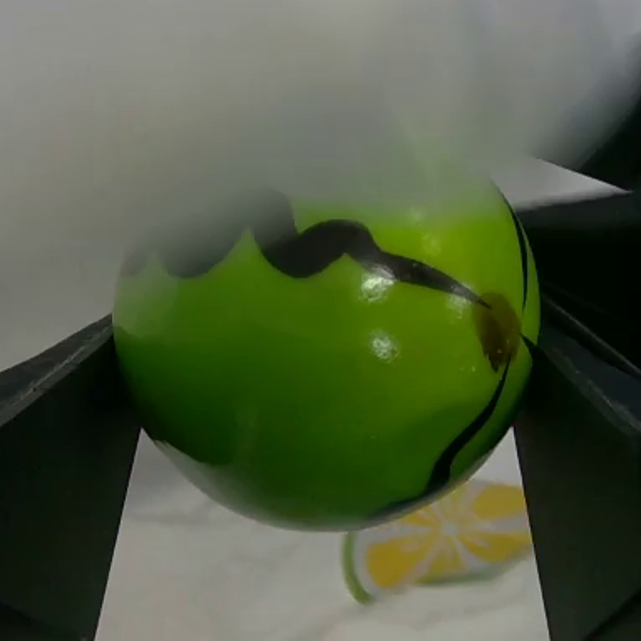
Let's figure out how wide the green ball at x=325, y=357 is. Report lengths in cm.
About 7.2cm across.
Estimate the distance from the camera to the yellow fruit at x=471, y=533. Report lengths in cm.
32.3cm, roughly.
